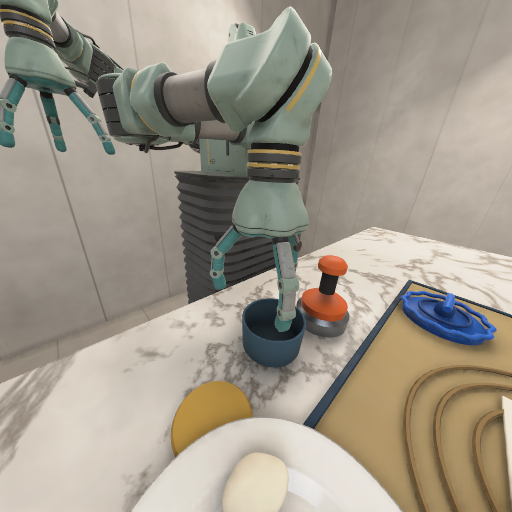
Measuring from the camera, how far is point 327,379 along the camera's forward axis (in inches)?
10.07

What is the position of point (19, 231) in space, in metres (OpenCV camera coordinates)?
(-1.095, -0.113, 0.924)

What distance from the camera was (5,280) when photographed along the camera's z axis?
0.94 meters

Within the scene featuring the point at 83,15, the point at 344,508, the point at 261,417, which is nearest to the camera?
the point at 344,508

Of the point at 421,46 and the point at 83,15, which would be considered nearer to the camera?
the point at 83,15

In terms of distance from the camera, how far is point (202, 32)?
1153 millimetres

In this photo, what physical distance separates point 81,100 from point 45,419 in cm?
50.5

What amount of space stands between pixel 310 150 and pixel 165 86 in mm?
2280

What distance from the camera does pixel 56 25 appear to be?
0.40m

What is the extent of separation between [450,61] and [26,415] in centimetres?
240.6

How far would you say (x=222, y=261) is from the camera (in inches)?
11.25

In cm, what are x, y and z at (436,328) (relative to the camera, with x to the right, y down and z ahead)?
(30.2, 12.1, 33.3)

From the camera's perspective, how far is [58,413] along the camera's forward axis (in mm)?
205

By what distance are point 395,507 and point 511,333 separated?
1.313ft

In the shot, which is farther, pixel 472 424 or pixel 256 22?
pixel 256 22

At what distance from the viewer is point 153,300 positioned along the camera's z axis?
1497mm

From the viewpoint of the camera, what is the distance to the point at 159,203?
4.265 ft

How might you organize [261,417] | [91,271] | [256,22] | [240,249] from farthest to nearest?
[256,22] → [91,271] → [240,249] → [261,417]

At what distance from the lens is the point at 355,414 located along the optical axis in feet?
0.71

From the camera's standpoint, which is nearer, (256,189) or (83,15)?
(256,189)

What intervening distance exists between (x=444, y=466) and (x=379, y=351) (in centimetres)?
12.8

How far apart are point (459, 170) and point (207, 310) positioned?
200.2 centimetres

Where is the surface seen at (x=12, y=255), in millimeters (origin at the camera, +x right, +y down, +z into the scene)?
(-1140, -2, 934)
